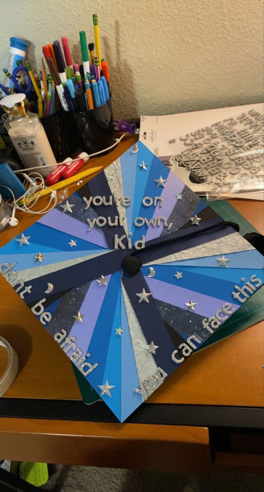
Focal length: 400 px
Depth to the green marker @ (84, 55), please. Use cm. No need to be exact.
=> The depth is 72 centimeters.
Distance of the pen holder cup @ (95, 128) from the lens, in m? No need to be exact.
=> 0.80 meters.
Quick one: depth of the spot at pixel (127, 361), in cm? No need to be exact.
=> About 53 centimeters from the camera.
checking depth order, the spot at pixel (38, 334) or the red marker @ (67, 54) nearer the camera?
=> That would be the spot at pixel (38, 334).
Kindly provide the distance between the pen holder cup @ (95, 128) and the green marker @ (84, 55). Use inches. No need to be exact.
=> The distance is about 5 inches.
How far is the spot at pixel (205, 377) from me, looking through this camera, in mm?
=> About 561 millimeters.
